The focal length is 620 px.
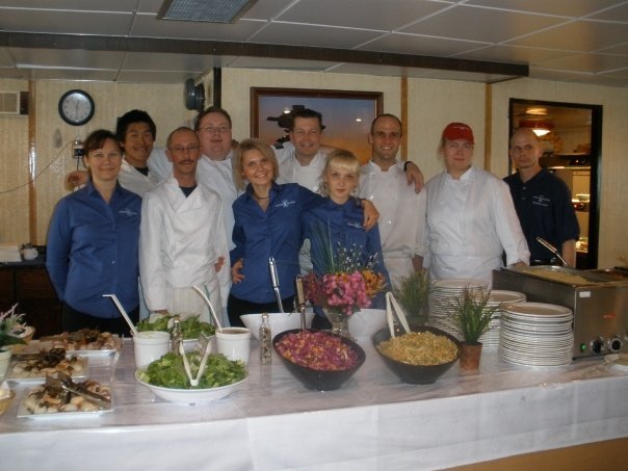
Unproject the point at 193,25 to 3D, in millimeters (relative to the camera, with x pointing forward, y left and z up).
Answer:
(3545, 689, 1204)

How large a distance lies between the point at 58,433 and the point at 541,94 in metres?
4.98

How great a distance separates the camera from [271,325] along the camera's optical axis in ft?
7.29

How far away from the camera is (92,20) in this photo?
344cm

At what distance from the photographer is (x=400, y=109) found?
4.98 metres

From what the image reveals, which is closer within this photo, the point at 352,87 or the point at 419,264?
the point at 419,264

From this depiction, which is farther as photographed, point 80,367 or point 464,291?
point 464,291

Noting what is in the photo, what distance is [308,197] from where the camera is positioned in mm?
2994

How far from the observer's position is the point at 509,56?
4.42 metres

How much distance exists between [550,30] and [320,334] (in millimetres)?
2603

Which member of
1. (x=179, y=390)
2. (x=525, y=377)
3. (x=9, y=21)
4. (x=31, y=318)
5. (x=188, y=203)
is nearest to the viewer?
(x=179, y=390)

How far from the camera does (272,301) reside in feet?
9.63

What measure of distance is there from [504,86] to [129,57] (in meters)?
3.03

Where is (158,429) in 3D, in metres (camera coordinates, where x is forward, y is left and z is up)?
(1.57, 0.40, -0.50)

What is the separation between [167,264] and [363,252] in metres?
0.92

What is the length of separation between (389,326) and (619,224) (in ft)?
15.3

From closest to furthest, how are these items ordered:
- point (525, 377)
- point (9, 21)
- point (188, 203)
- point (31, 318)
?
point (525, 377), point (188, 203), point (9, 21), point (31, 318)

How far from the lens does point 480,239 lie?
3.29 m

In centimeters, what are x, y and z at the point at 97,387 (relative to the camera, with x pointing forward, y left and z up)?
(173, 61, -43)

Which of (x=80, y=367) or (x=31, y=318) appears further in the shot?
(x=31, y=318)

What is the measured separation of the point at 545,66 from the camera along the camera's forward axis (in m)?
4.76

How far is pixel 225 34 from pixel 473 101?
2.33 m

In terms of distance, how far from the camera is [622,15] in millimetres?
3279
